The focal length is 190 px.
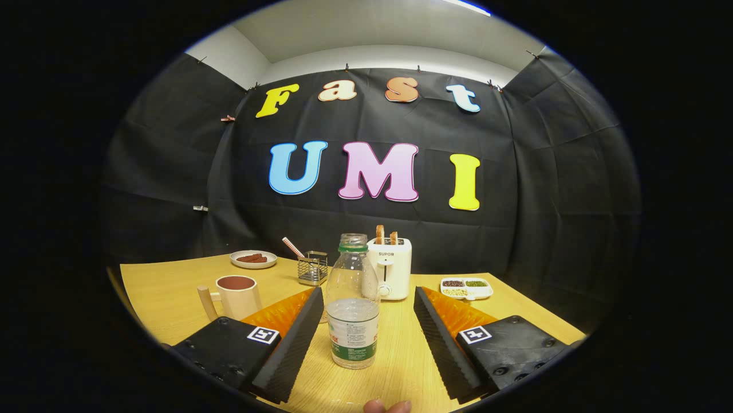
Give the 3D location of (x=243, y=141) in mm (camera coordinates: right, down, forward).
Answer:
(-837, -537, 929)

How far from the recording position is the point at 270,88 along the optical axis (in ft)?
3.15

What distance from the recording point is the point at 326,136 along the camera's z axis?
2.782 feet

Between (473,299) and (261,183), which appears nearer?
(473,299)

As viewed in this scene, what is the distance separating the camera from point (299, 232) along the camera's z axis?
2.708ft

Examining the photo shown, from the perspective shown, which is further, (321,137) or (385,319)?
(321,137)

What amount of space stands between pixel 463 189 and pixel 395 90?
72.4cm

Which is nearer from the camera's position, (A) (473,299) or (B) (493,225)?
(A) (473,299)

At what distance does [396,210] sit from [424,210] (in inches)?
4.53

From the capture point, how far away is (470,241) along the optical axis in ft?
2.37

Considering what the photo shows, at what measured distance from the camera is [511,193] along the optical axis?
2.333ft

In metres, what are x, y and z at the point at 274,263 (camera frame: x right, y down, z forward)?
(-0.375, 0.220, 0.635)

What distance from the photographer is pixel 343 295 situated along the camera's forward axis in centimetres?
16.6

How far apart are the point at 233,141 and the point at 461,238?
1.52m

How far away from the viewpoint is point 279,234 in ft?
2.76

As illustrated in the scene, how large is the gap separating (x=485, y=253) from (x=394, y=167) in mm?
600

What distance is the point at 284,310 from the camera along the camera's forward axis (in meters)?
0.10
